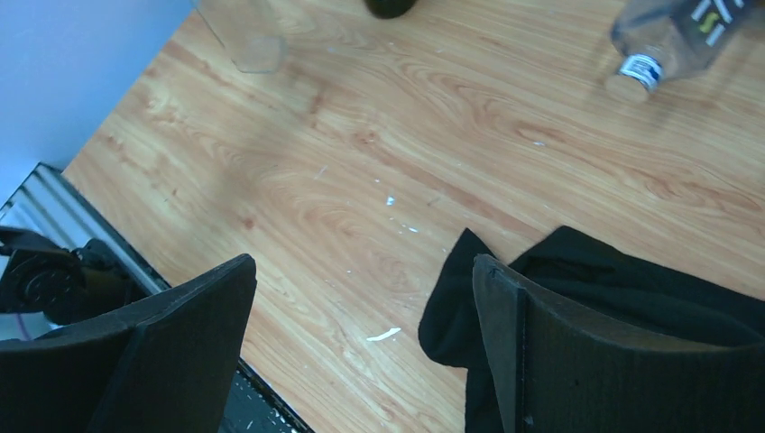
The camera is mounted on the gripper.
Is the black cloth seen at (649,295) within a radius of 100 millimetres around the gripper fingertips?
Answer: no
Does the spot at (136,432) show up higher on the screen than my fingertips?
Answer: No.
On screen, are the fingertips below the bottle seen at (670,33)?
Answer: Yes.
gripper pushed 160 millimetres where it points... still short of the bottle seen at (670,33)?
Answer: yes
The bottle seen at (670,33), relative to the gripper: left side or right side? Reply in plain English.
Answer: Right for the bottle seen at (670,33).
